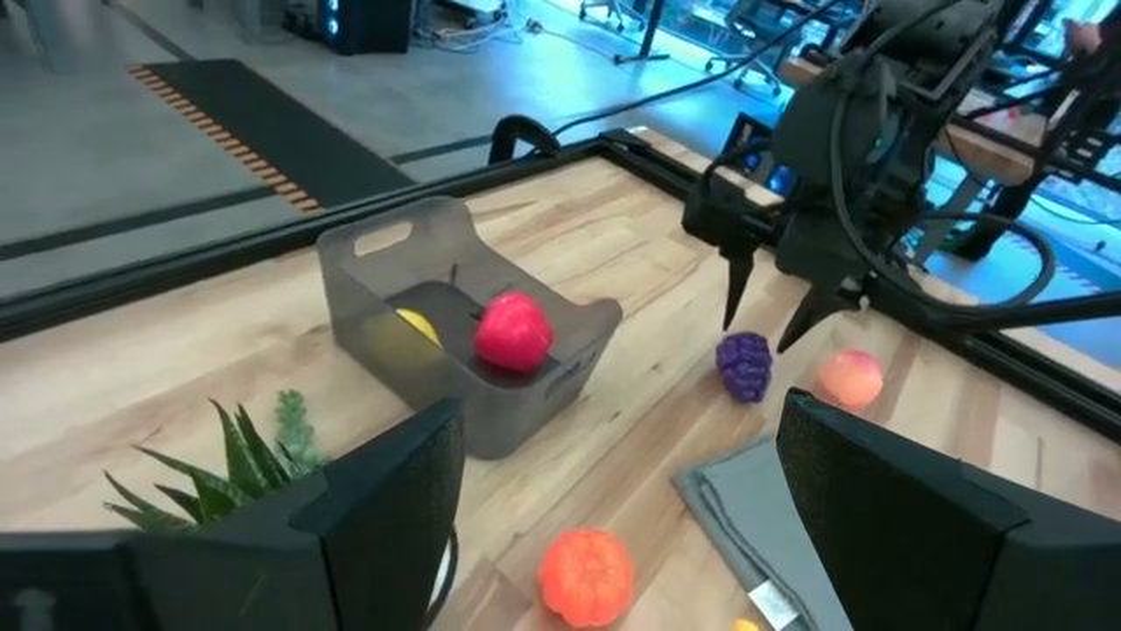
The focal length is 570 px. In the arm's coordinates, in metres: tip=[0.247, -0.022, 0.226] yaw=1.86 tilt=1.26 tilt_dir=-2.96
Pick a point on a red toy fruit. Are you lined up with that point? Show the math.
Red toy fruit: pixel (515, 332)
Going straight down, the gripper lands: below the image
Error right in the image ≈ 0.012 m
Error up in the image ≈ 0.249 m
Image right, in the arm's axes = (cos(yaw), sin(yaw)) = (cos(1.86), sin(1.86)) = (-0.285, 0.958)
Image up, in the arm's axes = (-sin(yaw), cos(yaw)) = (-0.958, -0.285)
Move = error right * image right + error up * image up = 0.012 * (-0.285, 0.958) + 0.249 * (-0.958, -0.285) = (-0.242, -0.059) m
Target = tip + move = (0.247, -0.022) + (-0.242, -0.059) = (0.005, -0.081) m
Length of the move = sqrt((-0.242)^2 + (-0.059)^2) = 0.249 m
Lined up (within 0.02 m)? 0.249 >= 0.02, so no
